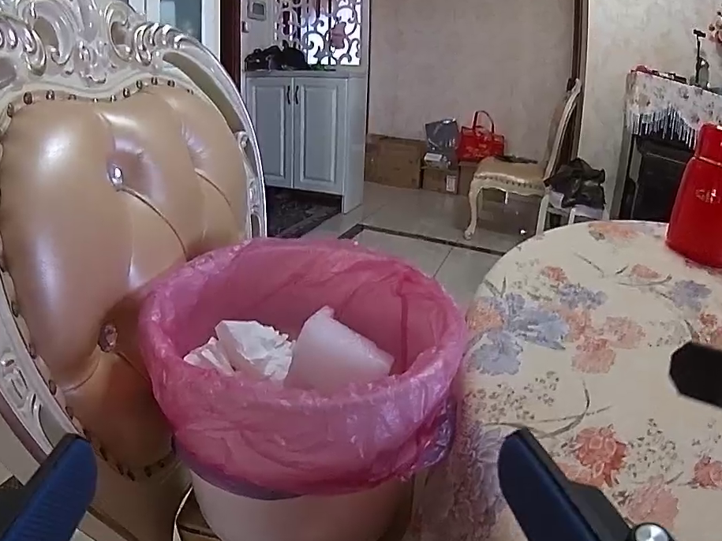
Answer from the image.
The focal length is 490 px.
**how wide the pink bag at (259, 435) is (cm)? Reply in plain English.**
20.6 cm or so.

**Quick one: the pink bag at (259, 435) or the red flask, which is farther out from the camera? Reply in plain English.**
I think the red flask.

